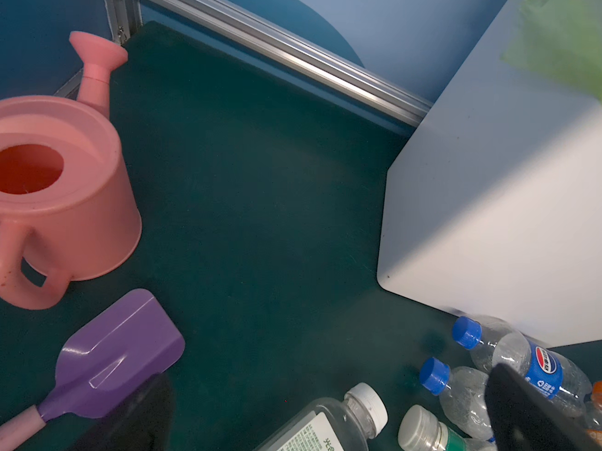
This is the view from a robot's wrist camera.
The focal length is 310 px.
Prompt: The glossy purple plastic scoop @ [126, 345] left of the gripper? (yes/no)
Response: Yes.

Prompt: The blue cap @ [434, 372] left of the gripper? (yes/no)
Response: No.

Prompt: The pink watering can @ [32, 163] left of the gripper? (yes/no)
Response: Yes.

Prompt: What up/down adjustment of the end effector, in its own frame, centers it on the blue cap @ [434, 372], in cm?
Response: 19.7 centimeters down.

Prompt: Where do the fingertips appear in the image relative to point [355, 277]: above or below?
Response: Below.

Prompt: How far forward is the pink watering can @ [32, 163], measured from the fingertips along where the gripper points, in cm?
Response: Roughly 14.9 centimeters.

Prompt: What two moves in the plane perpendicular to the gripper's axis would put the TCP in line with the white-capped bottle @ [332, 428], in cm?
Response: 0.8 centimeters right / 18.4 centimeters down.

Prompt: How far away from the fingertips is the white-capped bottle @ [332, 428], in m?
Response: Roughly 0.205 meters.

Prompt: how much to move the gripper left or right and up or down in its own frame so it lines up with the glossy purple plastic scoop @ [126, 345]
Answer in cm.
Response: 16.1 centimeters left / 12.5 centimeters down.

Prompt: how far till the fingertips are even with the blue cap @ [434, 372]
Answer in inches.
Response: Roughly 5.8 inches.

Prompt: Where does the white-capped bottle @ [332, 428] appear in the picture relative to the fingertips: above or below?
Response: Below.

